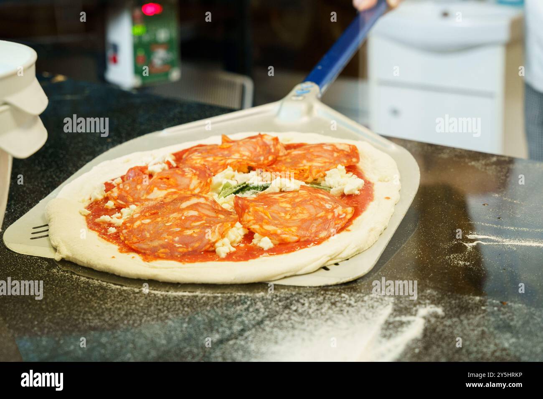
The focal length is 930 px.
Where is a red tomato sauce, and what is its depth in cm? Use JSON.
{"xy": [244, 243], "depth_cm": 84.8}
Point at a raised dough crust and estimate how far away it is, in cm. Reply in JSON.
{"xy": [217, 270], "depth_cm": 80.1}
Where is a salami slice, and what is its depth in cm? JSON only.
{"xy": [293, 214], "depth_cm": 85.7}
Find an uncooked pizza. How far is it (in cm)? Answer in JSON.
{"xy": [226, 208], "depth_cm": 89.0}
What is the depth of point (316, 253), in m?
0.81
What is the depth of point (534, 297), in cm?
77.5
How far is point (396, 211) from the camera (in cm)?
90.0
